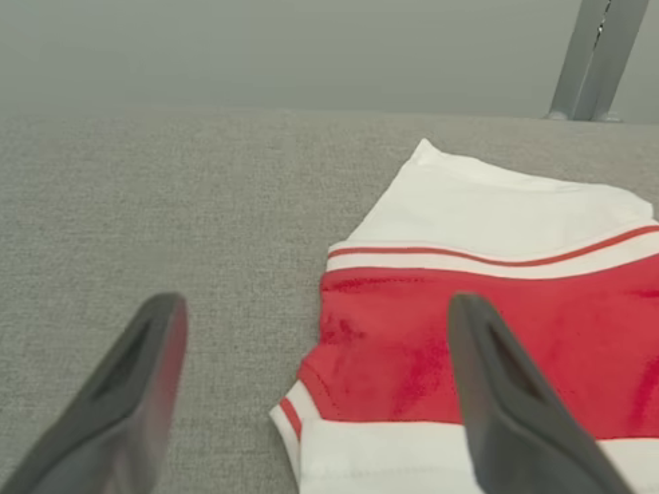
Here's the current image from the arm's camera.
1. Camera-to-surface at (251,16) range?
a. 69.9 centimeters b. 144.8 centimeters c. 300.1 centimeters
a
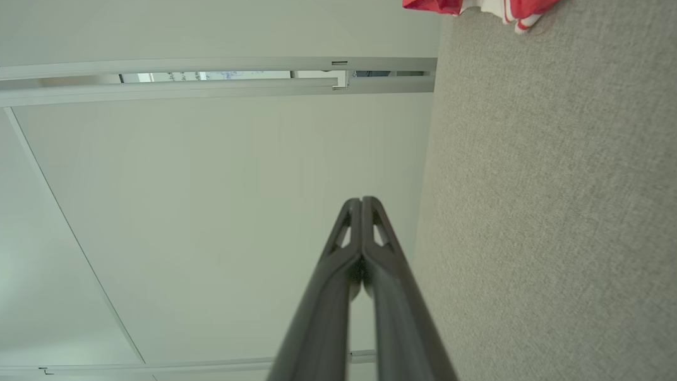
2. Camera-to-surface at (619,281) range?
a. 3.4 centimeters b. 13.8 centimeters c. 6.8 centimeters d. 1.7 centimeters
b
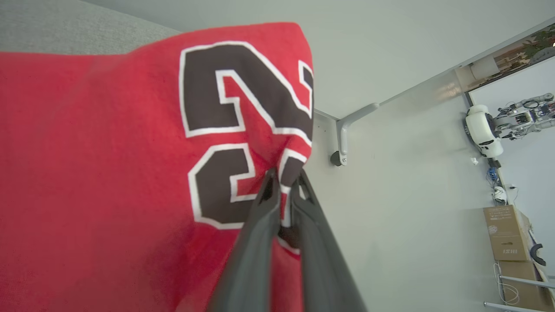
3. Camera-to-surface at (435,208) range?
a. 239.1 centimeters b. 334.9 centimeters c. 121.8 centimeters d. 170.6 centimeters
c
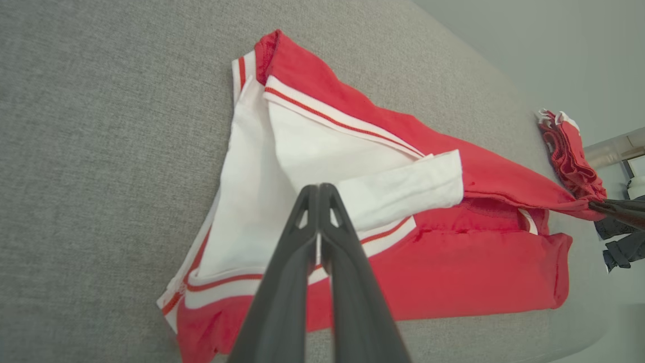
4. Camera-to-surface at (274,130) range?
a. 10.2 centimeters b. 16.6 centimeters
b
